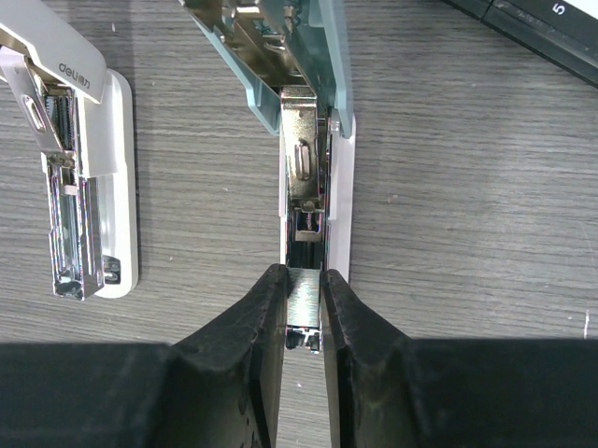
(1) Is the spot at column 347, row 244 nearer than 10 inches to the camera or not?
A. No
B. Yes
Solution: B.
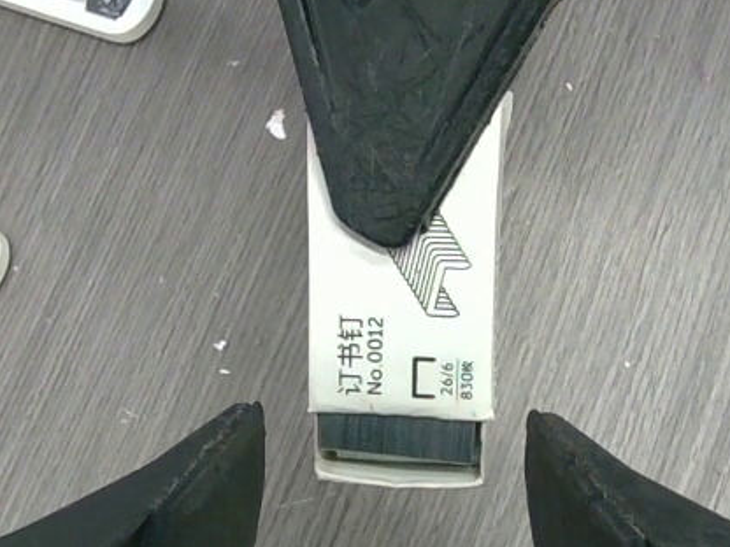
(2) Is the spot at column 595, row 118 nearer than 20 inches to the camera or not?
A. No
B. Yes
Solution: B.
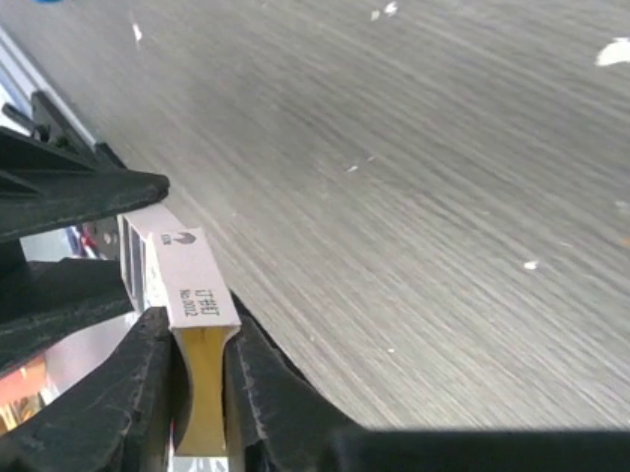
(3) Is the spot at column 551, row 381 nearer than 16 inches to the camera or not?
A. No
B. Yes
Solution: B.
